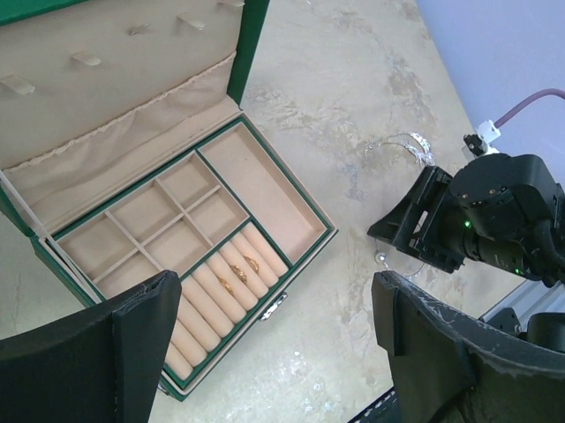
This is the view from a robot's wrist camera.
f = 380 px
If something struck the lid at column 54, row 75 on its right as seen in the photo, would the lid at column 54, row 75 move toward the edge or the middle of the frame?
the edge

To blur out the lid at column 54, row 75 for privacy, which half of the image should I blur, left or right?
left

